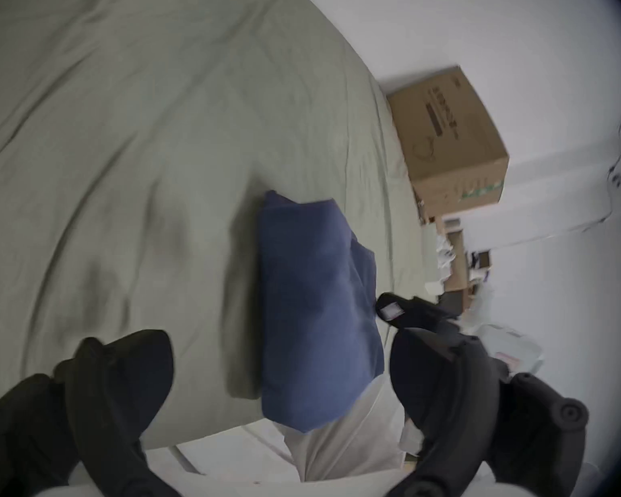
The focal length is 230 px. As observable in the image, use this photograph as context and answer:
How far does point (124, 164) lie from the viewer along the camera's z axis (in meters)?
0.101

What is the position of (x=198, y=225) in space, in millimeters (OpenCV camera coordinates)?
(-76, -15, 143)

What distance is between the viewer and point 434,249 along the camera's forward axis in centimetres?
94.4

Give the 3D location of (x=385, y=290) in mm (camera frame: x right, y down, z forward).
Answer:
(148, 83, 435)

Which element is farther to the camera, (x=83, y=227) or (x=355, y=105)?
(x=355, y=105)

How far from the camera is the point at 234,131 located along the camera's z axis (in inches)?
6.96

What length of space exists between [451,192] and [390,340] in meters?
0.852

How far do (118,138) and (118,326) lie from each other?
11.5 centimetres

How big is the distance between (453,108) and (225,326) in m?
1.318

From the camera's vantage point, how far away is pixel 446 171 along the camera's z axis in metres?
0.884

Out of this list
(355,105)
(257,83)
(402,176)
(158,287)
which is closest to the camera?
(158,287)

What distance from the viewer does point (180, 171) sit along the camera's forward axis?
0.441 feet

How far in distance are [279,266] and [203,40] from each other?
243mm

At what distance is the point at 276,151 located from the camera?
0.723 ft

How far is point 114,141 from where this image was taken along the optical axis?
0.310 ft

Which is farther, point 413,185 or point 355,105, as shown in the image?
point 413,185

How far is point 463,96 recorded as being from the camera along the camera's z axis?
33.21 inches

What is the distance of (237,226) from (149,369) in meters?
0.125

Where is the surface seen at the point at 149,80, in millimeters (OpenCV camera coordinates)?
(-118, -126, 111)

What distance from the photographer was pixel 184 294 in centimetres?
13.0

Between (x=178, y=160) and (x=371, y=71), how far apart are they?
120.8cm

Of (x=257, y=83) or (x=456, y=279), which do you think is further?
(x=456, y=279)

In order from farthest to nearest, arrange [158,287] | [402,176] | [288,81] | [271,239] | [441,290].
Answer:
[441,290] > [402,176] > [288,81] > [271,239] > [158,287]
